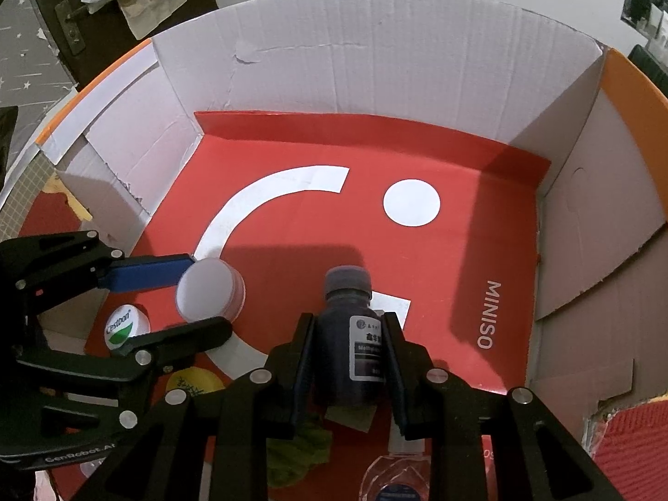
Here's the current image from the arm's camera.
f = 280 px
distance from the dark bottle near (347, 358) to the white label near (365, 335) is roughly 0.4 inches
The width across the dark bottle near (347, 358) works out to 1.0 inches.
